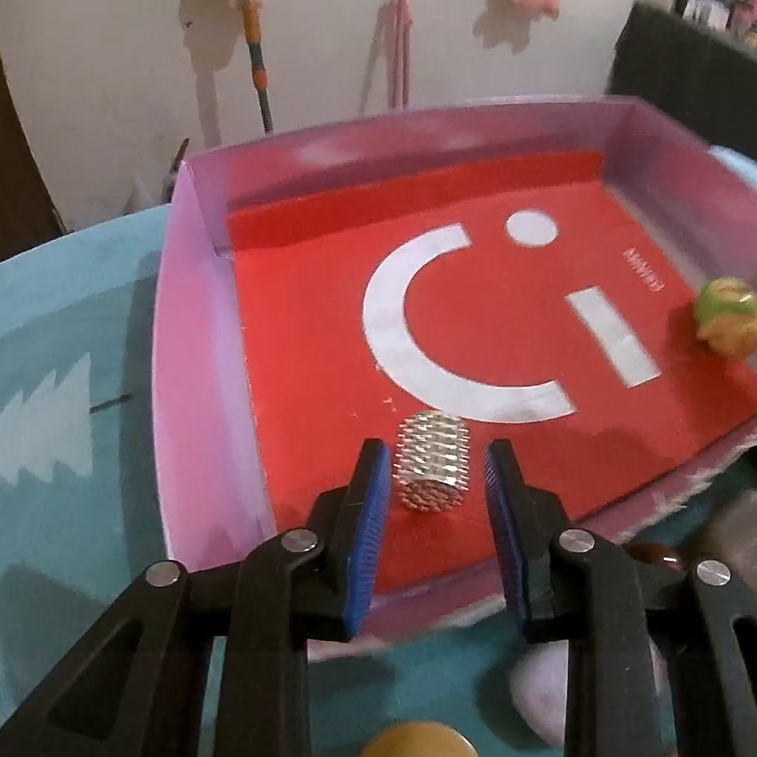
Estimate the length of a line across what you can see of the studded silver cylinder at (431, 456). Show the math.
True size ~ 3.7 cm
Opposite edges: (429, 512), (433, 411)
Size in pixels = sqrt((433 - 429)**2 + (512 - 411)**2) = 101 px
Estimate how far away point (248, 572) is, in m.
0.067
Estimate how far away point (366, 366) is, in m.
0.207
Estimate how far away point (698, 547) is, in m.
0.144
